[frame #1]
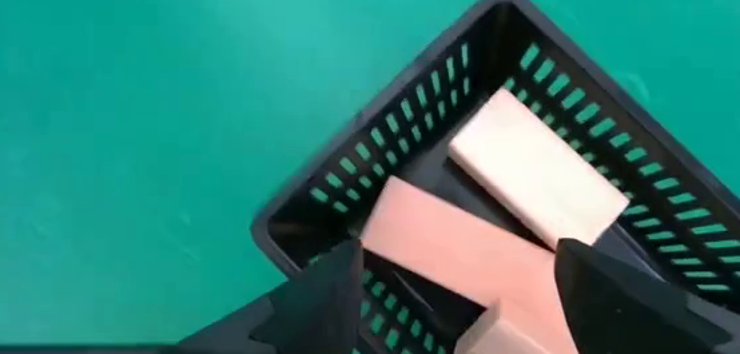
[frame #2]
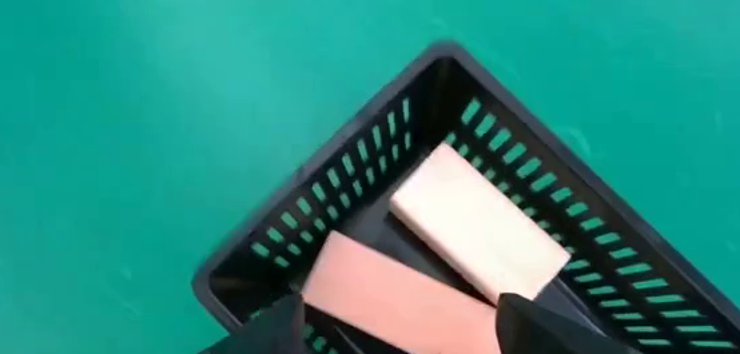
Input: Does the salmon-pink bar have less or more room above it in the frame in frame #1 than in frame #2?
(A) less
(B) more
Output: A
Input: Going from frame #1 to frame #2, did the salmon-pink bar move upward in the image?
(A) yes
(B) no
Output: B
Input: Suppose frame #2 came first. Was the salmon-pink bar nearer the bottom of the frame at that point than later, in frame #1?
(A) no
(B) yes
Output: B
